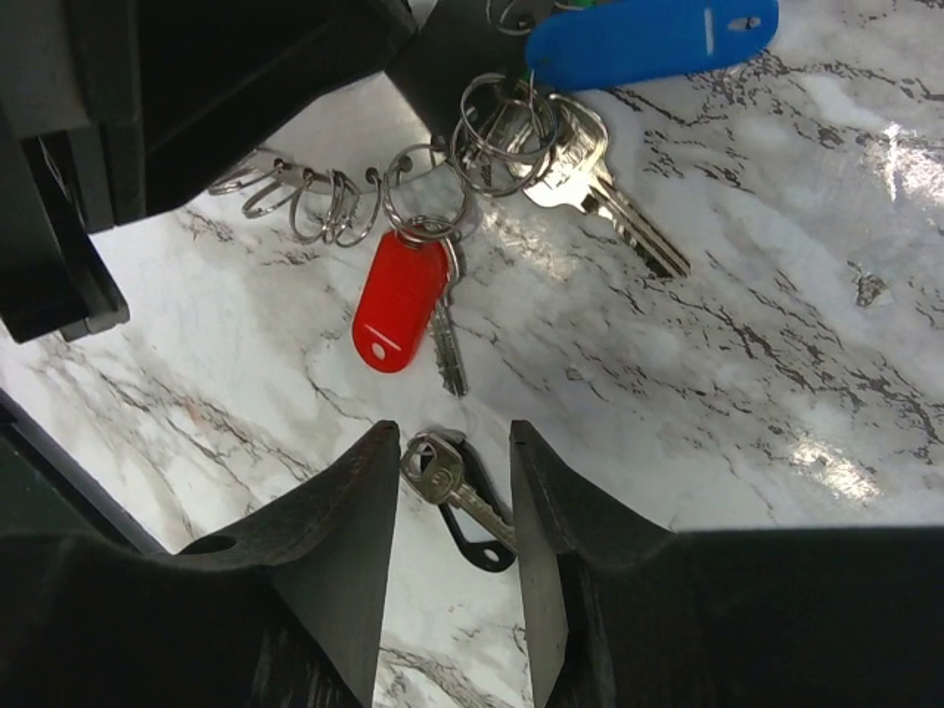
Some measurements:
If the key at [578, 180] were packed so it is in the same image column as the red tag at [407, 276], would that mean pushing it right?
No

Counting items across the picture from one side, which side, right or left, should you count from for the red tag at [407, 276] to be counted after the key at [578, 180]?
Right

